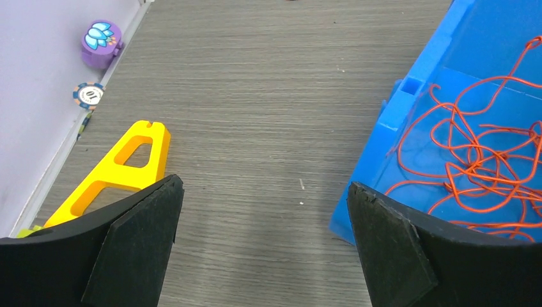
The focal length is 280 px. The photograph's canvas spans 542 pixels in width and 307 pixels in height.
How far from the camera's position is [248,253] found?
0.712 feet

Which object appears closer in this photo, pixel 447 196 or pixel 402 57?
pixel 447 196

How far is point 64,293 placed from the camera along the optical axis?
2.53 inches

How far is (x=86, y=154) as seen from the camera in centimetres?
28.4

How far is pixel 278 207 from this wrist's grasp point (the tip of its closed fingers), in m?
0.09

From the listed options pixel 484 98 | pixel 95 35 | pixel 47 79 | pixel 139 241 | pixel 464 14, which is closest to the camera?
pixel 139 241

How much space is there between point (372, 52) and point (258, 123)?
160 mm

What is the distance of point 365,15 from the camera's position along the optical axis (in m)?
0.35

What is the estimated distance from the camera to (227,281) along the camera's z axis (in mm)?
208

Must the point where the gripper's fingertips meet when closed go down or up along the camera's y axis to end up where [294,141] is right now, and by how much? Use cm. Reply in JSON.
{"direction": "up", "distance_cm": 3.0}

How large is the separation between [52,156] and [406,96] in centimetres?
39.6

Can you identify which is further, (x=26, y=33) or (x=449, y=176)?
(x=26, y=33)

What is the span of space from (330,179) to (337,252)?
0.203 feet

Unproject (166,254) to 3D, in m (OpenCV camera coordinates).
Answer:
(-0.048, 0.046, 0.125)

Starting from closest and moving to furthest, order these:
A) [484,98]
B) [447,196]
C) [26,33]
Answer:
[447,196]
[484,98]
[26,33]

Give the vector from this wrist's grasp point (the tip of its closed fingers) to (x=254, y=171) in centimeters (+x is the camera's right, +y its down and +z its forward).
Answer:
(-1.2, -0.3, 10.4)

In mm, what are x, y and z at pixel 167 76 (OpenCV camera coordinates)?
(-125, -94, 332)

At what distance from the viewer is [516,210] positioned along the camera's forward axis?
0.21 metres

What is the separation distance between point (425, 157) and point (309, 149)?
101mm

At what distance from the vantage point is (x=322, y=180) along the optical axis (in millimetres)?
242

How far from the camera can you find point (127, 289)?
91mm

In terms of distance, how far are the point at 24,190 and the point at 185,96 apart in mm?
210

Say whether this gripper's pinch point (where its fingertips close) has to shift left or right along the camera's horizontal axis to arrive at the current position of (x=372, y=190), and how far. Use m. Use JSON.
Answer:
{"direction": "right", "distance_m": 0.048}

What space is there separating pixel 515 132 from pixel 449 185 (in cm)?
8.6

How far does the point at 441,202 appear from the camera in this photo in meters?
0.22

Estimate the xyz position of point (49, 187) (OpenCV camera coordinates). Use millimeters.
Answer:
(-229, 35, 282)

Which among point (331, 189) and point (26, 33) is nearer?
point (331, 189)
